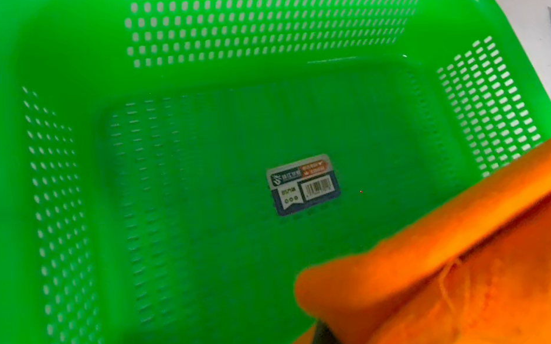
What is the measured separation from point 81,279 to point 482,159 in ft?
1.008

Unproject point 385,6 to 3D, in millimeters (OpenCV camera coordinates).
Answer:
(92, -131, 307)

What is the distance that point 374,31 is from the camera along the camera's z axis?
330 mm

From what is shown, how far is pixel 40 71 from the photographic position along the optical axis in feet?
0.727

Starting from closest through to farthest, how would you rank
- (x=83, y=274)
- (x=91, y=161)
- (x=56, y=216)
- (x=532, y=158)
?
(x=532, y=158)
(x=56, y=216)
(x=83, y=274)
(x=91, y=161)

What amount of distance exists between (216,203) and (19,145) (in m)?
0.128

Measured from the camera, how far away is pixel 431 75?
367mm

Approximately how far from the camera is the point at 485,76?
0.317 m

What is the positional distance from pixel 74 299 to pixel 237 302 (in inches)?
3.78

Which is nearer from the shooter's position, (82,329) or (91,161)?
(82,329)

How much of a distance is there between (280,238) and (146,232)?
0.085 metres

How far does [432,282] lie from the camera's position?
0.081 m

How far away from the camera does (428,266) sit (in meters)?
0.081

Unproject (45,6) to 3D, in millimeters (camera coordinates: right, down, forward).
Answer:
(-108, -76, 208)

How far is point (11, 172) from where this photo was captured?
0.182 metres

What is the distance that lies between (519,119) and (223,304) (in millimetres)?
262

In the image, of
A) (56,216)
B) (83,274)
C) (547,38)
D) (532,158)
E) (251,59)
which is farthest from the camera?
(547,38)

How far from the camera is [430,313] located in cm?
7.7

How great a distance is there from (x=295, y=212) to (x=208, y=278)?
0.069 m

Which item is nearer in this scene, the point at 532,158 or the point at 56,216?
the point at 532,158

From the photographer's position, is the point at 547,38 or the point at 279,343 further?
the point at 547,38

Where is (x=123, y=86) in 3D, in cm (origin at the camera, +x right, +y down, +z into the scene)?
(-9.9, -5.7, 29.0)

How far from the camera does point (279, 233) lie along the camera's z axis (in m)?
0.300
